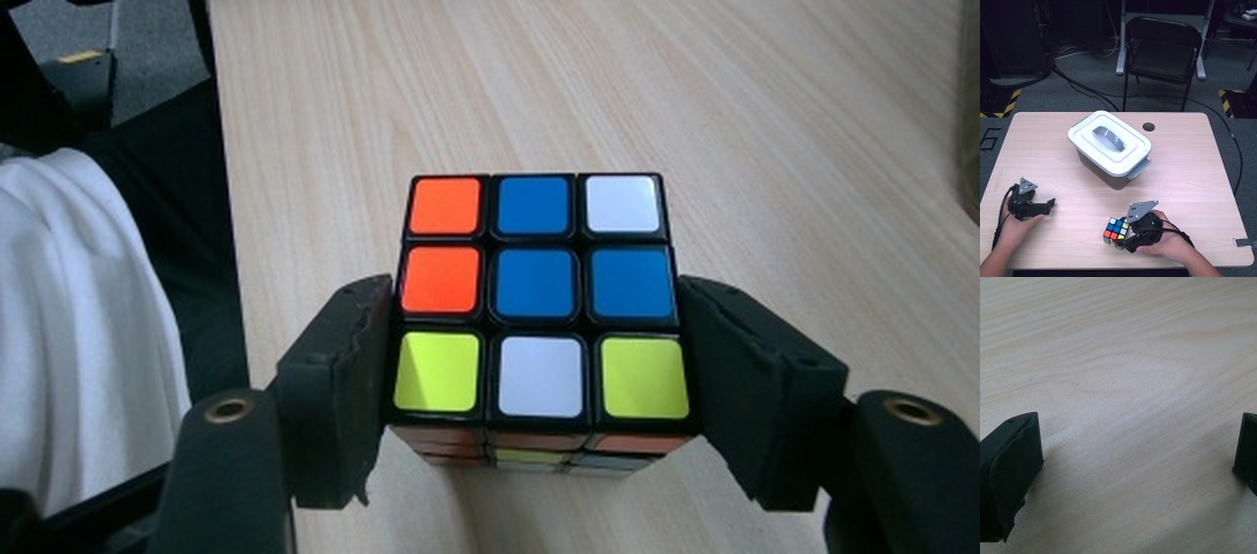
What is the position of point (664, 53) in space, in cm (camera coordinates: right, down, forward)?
(7.3, -9.3, 20.8)

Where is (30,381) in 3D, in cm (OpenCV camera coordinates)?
(-14.9, 3.5, 16.3)

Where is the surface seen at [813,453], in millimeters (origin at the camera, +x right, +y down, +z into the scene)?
(42, 23, 65)

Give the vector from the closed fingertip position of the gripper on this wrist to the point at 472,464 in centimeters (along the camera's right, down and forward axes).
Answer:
(-1.3, 4.3, 2.0)

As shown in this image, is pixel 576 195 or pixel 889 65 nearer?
pixel 576 195

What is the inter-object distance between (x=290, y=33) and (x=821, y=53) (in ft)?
0.753

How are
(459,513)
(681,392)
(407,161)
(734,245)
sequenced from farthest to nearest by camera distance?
(407,161), (734,245), (459,513), (681,392)

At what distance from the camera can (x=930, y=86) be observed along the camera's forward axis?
7.49 inches

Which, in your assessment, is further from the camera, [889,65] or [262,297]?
[889,65]

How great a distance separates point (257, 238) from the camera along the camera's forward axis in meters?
0.177

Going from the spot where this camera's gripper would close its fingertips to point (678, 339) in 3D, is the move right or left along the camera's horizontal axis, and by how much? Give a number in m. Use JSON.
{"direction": "right", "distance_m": 0.021}

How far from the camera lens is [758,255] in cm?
16.2

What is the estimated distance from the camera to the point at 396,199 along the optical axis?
181 mm

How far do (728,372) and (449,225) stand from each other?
0.052 meters

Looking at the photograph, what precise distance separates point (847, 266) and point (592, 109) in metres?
0.103

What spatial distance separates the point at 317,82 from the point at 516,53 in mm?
85

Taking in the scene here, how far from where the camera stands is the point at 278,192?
186mm

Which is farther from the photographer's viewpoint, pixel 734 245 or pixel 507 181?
pixel 734 245

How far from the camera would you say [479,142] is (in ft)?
0.629

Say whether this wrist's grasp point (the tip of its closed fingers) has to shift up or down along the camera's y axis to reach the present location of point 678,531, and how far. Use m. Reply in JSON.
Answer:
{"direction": "down", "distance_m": 0.059}

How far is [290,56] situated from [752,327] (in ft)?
0.730

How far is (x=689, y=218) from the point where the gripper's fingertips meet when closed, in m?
0.087

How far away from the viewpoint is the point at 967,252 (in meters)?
0.157

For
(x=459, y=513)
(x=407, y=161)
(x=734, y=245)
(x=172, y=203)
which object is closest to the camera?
(x=459, y=513)

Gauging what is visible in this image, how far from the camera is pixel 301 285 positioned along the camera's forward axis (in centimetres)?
16.8

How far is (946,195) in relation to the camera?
16.7 cm

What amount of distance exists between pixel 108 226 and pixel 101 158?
71mm
